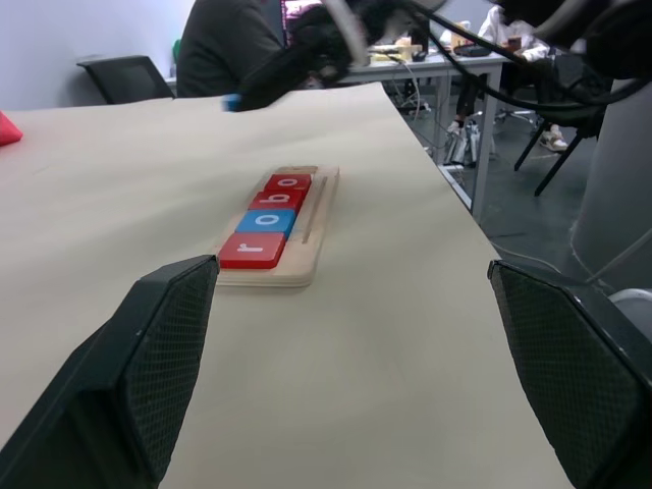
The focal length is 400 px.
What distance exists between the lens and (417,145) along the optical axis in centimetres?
40.6

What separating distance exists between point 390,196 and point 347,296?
0.127 m

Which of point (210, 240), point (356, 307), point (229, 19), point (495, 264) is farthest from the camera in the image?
point (229, 19)

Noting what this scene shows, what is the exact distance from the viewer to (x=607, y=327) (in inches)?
2.52

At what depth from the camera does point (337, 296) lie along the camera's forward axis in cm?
19.4

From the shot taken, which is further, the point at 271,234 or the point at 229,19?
the point at 229,19

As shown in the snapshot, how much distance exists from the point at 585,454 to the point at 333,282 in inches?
5.73

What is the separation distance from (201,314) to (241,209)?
0.202 meters

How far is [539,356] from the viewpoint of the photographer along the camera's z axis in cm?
7.9

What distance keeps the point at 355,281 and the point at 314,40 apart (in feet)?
0.596

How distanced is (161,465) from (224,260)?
145 mm

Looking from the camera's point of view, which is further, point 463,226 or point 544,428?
point 463,226

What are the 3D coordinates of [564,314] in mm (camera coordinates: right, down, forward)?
(43, 12, 71)

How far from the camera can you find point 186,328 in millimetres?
79

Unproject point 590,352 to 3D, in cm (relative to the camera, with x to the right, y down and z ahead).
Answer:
(4.3, 1.8, 6.5)

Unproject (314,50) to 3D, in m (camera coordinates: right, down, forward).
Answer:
(-0.009, -0.140, 0.285)

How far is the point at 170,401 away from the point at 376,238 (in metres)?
0.183

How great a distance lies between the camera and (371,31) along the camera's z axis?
286 mm

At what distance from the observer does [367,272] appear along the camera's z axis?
21.1 centimetres

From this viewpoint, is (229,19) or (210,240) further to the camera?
(229,19)

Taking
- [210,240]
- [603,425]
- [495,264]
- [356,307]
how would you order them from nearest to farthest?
[603,425]
[495,264]
[356,307]
[210,240]

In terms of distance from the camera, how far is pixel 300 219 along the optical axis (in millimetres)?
253

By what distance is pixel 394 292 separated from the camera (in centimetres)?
19.3
